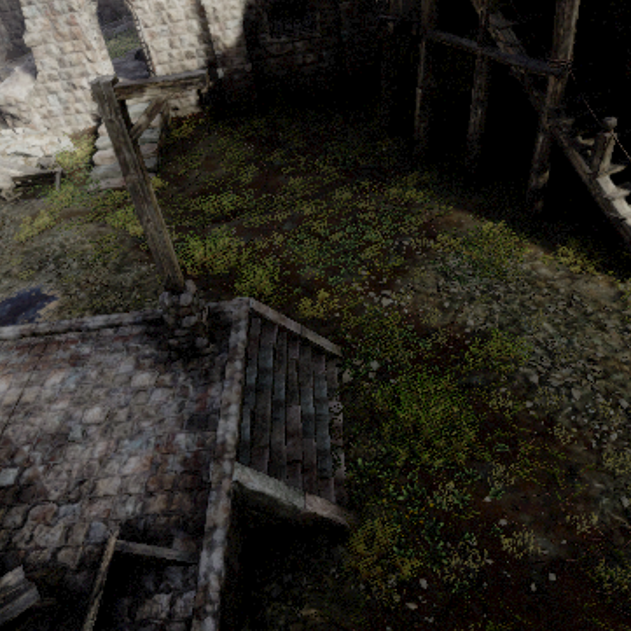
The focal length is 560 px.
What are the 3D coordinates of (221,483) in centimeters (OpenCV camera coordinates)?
(-131, 227, 784)

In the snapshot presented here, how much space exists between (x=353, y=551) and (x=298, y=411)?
2360 millimetres

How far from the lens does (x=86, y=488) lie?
8133mm

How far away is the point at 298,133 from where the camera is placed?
67.9 feet

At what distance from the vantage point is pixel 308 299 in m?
12.9

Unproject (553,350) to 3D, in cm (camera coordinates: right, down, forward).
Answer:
(455, 63, 1106)

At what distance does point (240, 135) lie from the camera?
830 inches

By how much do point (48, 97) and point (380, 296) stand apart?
17.7 m

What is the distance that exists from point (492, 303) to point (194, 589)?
831cm

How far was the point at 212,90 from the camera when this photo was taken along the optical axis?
868 inches

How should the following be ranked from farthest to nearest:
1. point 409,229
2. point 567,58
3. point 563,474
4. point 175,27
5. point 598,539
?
1. point 175,27
2. point 409,229
3. point 567,58
4. point 563,474
5. point 598,539

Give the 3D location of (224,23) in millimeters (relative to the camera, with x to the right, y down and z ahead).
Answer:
(-3428, -11022, 20100)

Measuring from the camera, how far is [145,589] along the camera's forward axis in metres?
6.96

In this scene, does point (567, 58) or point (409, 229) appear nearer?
point (567, 58)

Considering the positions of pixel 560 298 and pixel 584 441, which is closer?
pixel 584 441

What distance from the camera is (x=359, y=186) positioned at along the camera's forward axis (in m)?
17.5

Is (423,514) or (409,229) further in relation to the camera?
(409,229)

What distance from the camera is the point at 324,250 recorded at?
14.5 meters

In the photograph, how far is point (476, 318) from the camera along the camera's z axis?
11970mm

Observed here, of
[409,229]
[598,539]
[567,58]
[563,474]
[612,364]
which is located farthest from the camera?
[409,229]

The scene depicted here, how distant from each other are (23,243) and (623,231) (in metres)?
16.4

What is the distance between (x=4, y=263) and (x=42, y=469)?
1007 centimetres

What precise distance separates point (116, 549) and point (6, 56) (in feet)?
105
